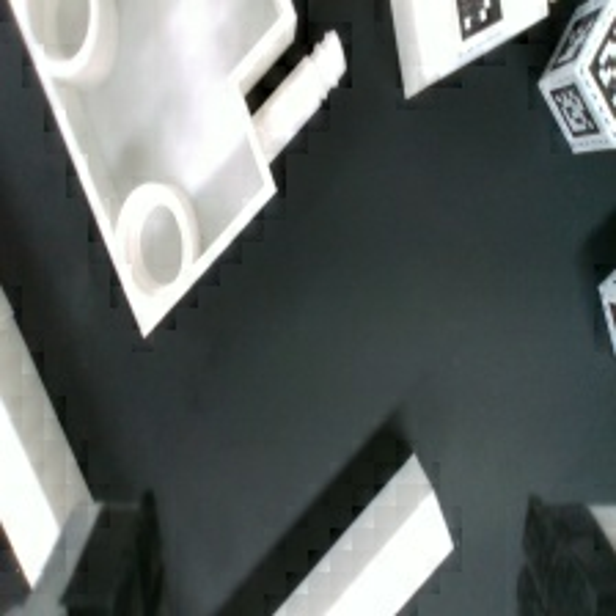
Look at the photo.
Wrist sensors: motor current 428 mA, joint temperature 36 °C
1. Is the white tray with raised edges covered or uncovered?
uncovered
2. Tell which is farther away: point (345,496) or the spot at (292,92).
point (345,496)
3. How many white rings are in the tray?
There are two white rings in the tray.
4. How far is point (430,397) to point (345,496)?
approximately 5.7 cm
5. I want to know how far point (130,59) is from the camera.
approximately 21.2 cm
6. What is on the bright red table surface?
The surface is actually black or very dark grey, not red, and it has white parts and marked blocks on it.
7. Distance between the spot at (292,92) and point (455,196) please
approximately 9.4 cm
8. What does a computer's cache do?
A cache keeps frequently used data close at hand so it can be accessed faster.
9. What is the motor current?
The motor current is 428 mA.
